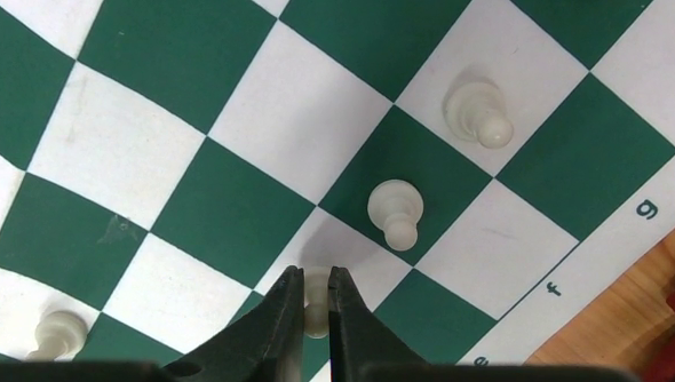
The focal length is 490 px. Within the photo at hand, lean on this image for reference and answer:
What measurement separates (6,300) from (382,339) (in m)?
0.14

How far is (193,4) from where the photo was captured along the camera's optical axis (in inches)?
4.85

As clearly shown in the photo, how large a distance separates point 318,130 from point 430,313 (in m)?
0.07

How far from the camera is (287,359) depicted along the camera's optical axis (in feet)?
0.34

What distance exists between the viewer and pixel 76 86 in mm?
131

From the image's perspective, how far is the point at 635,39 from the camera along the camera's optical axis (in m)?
0.13

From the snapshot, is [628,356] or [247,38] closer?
[247,38]

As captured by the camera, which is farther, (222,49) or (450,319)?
(450,319)

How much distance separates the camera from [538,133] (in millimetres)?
137

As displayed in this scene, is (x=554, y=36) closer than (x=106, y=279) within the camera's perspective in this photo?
Yes

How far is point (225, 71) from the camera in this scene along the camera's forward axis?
13.0cm

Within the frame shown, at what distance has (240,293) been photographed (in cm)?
15.8

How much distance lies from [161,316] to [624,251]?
150 mm

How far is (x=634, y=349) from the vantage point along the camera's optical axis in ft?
0.56

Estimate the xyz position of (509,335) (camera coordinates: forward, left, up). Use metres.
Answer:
(0.166, -0.059, -0.050)

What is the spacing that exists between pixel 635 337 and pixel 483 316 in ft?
0.19

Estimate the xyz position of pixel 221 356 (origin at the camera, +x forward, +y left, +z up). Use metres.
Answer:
(0.079, 0.019, -0.027)

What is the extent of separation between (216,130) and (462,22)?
70 millimetres

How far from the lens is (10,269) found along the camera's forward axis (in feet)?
0.50

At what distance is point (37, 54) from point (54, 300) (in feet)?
0.26

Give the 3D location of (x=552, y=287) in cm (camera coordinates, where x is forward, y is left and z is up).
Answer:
(15.8, -7.0, -3.1)
